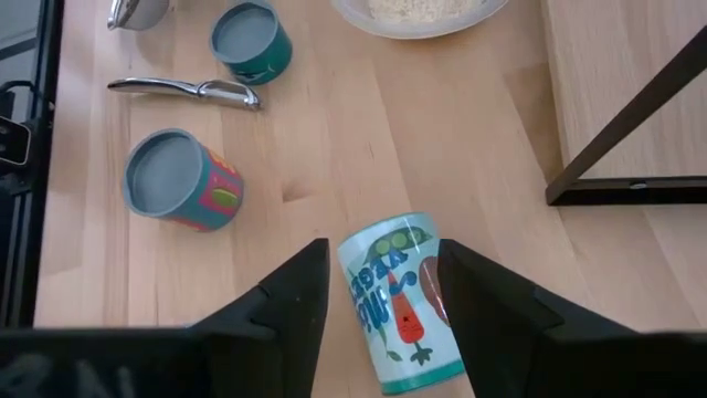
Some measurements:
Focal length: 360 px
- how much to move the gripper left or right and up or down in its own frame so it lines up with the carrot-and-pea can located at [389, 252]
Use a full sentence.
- In the gripper's own frame, pointing the fingers straight at the carrot-and-pea can located at [389, 252] calls for a shift of 0.8 centimeters to the right and 3.8 centimeters down.
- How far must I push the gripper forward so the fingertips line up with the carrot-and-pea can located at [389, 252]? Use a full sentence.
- Counting only the direction the gripper points, the carrot-and-pea can located at [389, 252] is ahead of the jaw tips by 7.3 centimeters.
